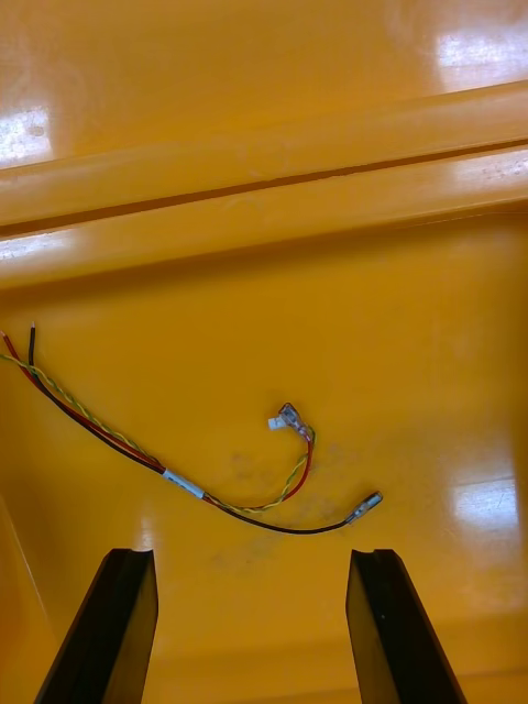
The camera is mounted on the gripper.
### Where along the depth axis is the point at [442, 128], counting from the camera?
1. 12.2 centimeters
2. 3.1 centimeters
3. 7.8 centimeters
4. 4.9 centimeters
1.

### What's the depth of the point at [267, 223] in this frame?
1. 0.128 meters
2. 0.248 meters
1.

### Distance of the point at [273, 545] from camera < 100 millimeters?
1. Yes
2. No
2.

